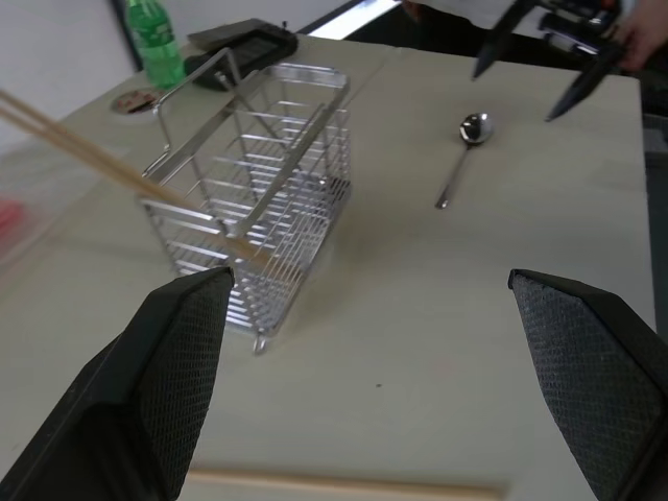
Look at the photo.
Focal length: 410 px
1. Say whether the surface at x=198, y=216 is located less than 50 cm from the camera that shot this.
Yes.
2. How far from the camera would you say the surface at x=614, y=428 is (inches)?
Around 2.6 in.
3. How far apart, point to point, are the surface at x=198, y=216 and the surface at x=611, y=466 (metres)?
It's about 0.234 m.
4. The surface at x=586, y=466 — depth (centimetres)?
It's about 7.3 cm away.
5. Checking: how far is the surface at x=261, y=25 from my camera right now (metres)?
Somewhere near 0.772 m.
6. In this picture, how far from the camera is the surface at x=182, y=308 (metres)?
It's 0.072 m away.
